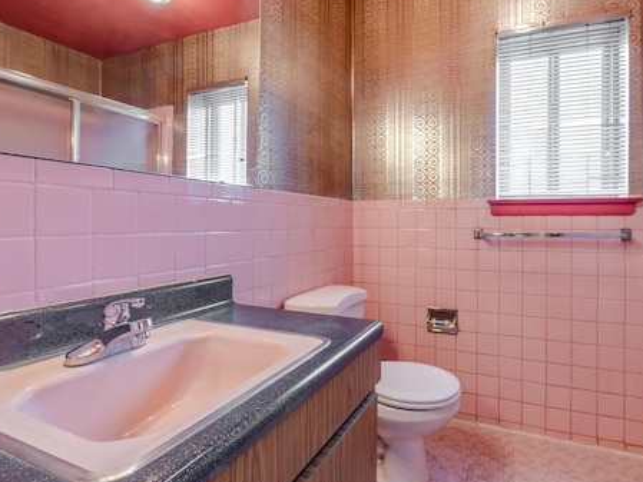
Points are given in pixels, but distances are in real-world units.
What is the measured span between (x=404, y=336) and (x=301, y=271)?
741 mm

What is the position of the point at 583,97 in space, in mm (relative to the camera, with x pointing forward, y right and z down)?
(1604, 1215, -662)

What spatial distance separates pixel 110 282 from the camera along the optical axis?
3.20 feet

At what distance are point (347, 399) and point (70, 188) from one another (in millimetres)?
764

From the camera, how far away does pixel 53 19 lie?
0.91m

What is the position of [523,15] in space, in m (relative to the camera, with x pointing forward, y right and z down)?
(1.70, 0.98, -1.09)

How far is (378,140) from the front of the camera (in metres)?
2.09

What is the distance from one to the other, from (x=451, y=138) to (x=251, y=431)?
1732 millimetres

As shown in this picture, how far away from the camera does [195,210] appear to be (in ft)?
3.94

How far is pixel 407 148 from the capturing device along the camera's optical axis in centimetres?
200

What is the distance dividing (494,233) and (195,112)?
138cm

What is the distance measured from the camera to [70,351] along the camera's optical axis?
31.7 inches

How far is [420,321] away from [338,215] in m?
0.72

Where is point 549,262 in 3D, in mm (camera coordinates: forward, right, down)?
(1668, 1081, 102)

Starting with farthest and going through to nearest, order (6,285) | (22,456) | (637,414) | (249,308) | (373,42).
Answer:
(373,42)
(637,414)
(249,308)
(6,285)
(22,456)

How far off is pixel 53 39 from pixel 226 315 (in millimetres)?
767

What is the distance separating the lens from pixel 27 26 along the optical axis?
2.87 feet

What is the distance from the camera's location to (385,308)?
6.83 feet

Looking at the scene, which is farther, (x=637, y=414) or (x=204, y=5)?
(x=637, y=414)

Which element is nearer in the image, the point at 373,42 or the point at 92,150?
the point at 92,150

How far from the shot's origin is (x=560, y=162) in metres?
1.65

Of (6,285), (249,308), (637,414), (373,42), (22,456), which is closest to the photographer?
(22,456)

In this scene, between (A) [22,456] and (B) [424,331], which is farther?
(B) [424,331]
